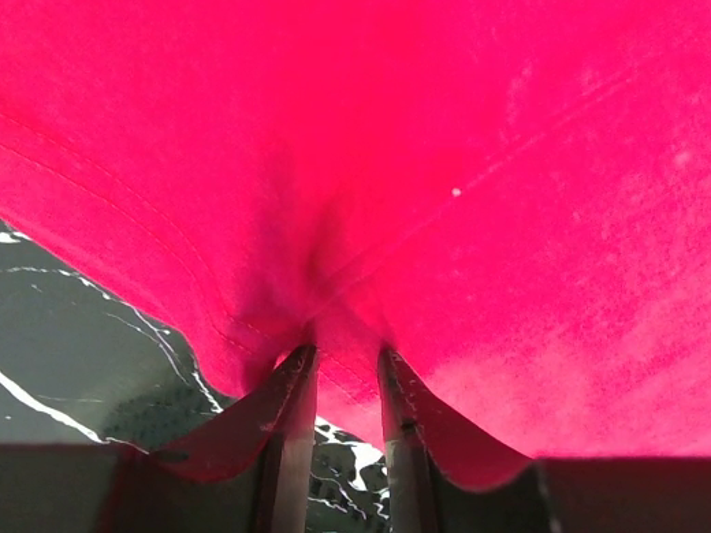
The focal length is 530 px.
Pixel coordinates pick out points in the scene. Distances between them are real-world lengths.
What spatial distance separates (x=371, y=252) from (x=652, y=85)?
67 mm

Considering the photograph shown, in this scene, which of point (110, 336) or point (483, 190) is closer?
point (483, 190)

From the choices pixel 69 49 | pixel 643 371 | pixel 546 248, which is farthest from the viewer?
pixel 643 371

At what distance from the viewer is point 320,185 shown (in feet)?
0.399

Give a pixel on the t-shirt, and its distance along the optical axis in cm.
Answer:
[490,164], 11.4 cm

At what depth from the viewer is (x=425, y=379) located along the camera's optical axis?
0.511 feet

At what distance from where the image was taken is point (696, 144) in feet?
0.357

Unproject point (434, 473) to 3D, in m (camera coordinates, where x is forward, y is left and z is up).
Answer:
(0.065, -0.010, -0.026)

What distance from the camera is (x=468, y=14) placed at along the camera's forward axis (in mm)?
96

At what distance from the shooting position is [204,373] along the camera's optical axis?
6.34 inches

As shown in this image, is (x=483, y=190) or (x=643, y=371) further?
(x=643, y=371)

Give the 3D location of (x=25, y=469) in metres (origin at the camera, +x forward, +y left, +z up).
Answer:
(0.032, 0.020, -0.013)

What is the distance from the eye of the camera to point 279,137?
0.115 meters

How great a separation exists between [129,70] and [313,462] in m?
0.142

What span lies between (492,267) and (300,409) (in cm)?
5.8

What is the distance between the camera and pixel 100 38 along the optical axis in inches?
4.04

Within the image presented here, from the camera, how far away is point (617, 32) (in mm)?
96

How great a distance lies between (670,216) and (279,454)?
99 millimetres
